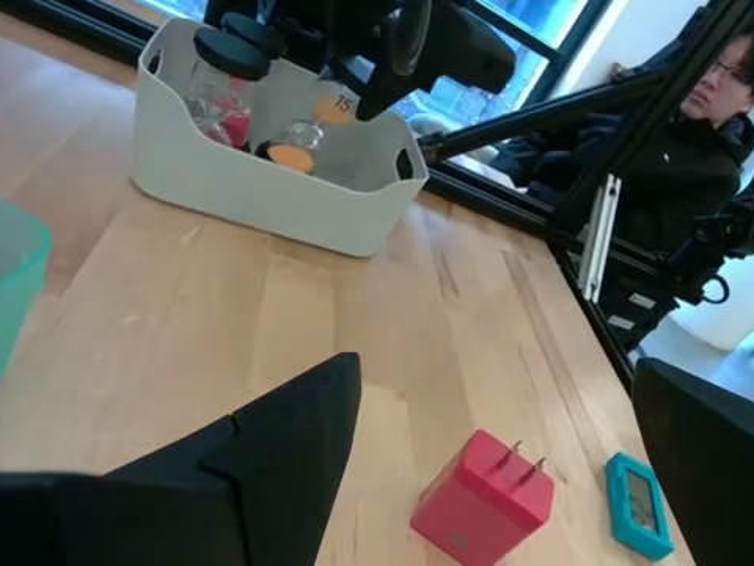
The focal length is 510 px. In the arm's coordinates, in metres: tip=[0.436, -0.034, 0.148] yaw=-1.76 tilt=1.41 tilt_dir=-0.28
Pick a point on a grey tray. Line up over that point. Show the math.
Grey tray: at (280, 198)
Where the gripper would land: below the image
Error right in the image ~ -0.085 m
Error up in the image ~ 0.246 m
Image right, in the arm's axes = (cos(yaw), sin(yaw)) = (cos(-1.76), sin(-1.76)) = (-0.188, -0.982)
Image up, in the arm's axes = (-sin(yaw), cos(yaw)) = (0.982, -0.188)
Move = error right * image right + error up * image up = -0.085 * (-0.188, -0.982) + 0.246 * (0.982, -0.188) = (0.258, 0.037) m
Target = tip + move = (0.436, -0.034) + (0.258, 0.037) = (0.694, 0.003) m
Distance to move = sqrt(0.258**2 + 0.037**2) = 0.261 m
Lined up already (within 0.02 m)? 0.261 >= 0.02, so no
